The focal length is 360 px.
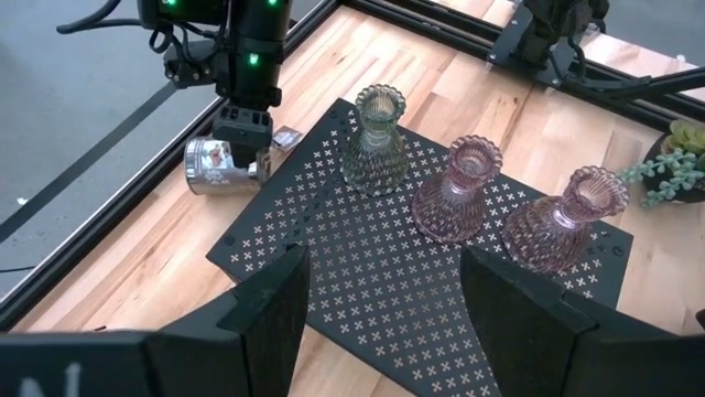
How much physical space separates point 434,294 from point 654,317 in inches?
12.80

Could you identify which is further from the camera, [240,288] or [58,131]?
[58,131]

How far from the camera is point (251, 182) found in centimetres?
44.5

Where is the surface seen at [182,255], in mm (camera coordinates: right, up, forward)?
(-220, -67, 450)

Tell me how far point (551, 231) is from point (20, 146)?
2.14m

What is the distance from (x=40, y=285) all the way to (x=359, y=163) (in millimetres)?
408

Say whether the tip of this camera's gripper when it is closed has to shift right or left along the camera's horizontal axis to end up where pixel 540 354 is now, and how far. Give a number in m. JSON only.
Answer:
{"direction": "right", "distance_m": 0.026}

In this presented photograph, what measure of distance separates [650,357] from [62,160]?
2037mm

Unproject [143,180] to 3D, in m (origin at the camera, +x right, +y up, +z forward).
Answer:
(-0.290, 0.030, 0.485)

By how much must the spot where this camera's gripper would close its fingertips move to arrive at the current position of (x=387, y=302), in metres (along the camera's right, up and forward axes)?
(0.016, -0.063, 0.181)

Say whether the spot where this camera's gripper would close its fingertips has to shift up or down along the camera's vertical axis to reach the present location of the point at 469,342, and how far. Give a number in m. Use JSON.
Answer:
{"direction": "down", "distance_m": 0.090}

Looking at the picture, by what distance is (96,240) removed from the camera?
452 mm

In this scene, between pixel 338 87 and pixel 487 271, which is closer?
pixel 487 271

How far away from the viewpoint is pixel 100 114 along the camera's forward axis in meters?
1.70

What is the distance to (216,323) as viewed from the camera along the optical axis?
0.198 feet

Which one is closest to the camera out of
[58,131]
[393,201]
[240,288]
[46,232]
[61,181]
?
[240,288]

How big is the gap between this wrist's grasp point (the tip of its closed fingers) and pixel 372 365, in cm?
19.1

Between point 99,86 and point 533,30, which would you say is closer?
point 533,30

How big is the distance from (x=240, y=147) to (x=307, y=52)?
1.051 ft

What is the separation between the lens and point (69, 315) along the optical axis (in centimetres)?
41.3

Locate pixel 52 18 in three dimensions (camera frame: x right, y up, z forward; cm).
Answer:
(-172.8, 104.7, 201.3)

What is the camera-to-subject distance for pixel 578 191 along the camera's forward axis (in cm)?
25.0

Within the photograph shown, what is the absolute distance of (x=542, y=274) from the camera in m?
0.30

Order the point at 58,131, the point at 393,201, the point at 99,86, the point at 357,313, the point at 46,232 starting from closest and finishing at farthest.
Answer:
1. the point at 357,313
2. the point at 393,201
3. the point at 46,232
4. the point at 58,131
5. the point at 99,86

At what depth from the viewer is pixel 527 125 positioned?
55.4 centimetres

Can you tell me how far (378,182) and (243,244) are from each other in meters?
0.13

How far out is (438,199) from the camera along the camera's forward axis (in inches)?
11.90
